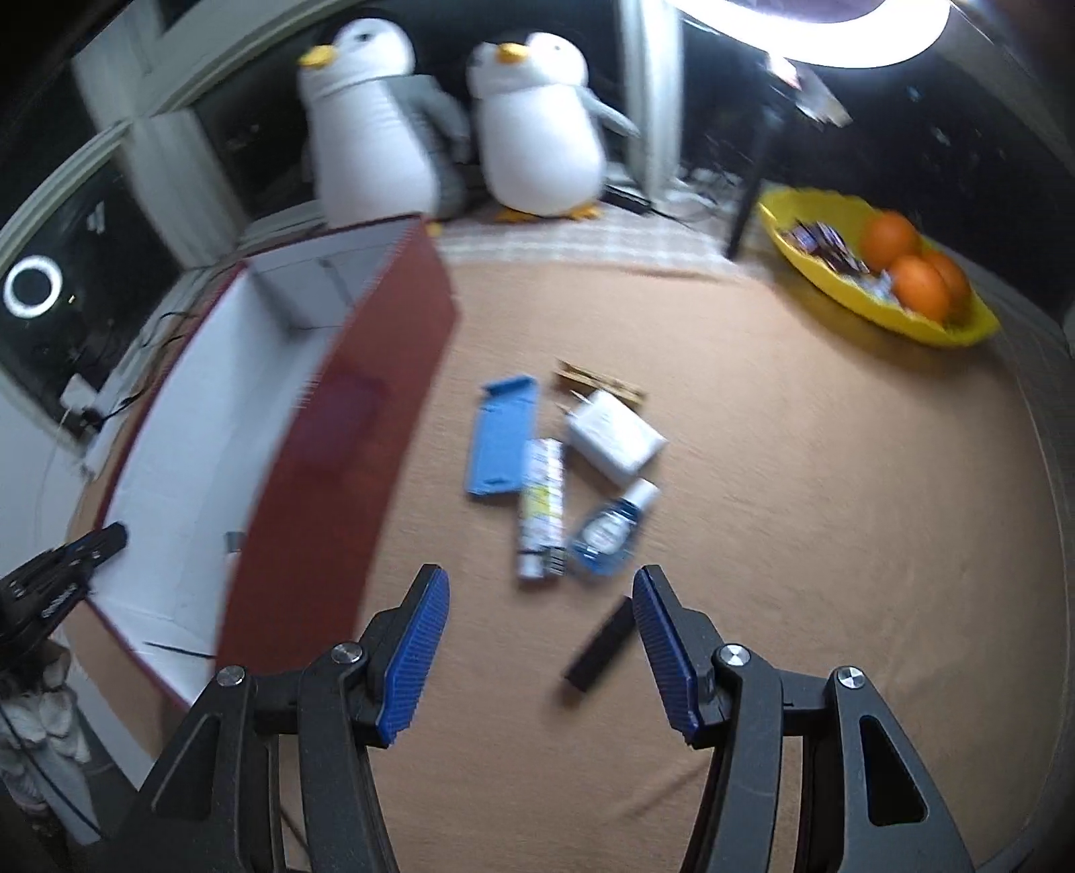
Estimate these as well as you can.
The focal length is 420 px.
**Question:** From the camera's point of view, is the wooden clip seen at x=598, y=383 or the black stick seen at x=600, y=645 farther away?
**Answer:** The wooden clip.

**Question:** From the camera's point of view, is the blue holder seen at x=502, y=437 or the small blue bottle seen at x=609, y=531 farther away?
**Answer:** The blue holder.

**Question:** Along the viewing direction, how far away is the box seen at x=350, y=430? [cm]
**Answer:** 19.8 cm.

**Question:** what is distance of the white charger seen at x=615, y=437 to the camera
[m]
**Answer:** 0.224 m.

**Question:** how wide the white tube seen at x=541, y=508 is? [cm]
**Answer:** 2.4 cm.

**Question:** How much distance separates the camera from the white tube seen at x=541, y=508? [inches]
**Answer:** 8.8 in.

